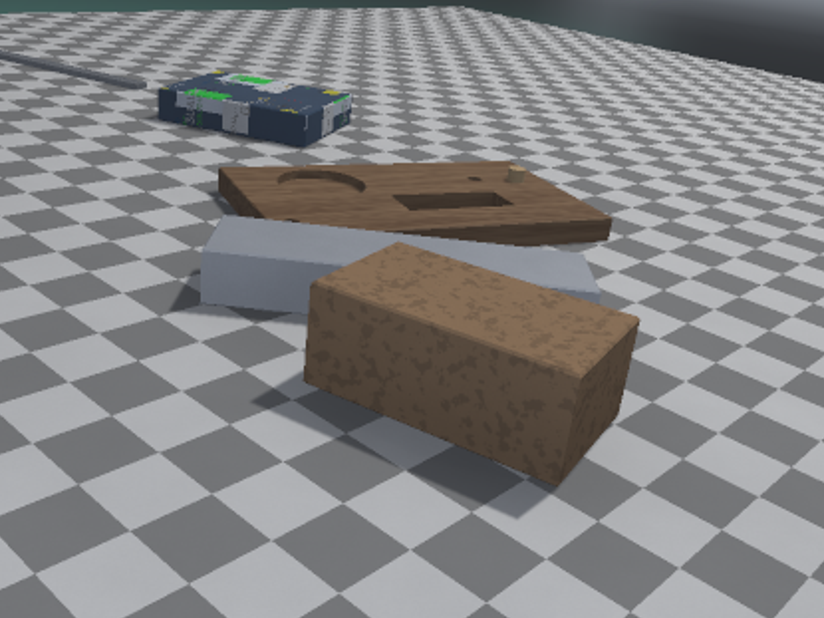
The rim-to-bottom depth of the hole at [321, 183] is 0.4 centimetres.
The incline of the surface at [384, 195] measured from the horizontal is 1°.
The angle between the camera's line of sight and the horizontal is 24°.
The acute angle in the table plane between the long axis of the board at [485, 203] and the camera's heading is 61°.
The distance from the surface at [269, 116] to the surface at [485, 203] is 14.7 centimetres.
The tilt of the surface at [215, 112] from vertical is 0°.
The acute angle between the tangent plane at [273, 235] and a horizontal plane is 0°.
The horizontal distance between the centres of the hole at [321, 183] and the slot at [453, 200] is 6.1 centimetres.
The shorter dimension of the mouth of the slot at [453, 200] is 2.1 centimetres.
